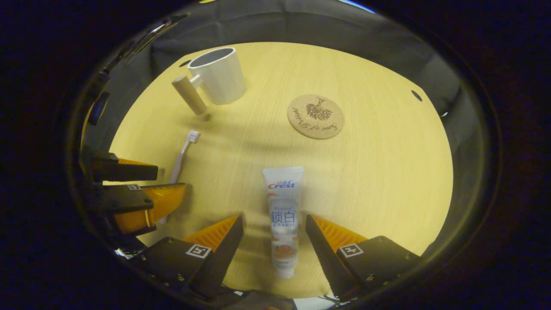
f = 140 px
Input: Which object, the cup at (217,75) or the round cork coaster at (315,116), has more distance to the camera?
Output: The round cork coaster, I'd say.
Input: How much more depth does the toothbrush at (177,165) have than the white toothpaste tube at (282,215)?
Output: Around 0.040 m deeper.
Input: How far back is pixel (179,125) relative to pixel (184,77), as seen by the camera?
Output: It's 0.100 m deeper.
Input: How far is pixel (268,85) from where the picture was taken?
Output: Close to 0.227 m.
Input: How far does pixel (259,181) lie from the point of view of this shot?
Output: Its depth is about 0.170 m.
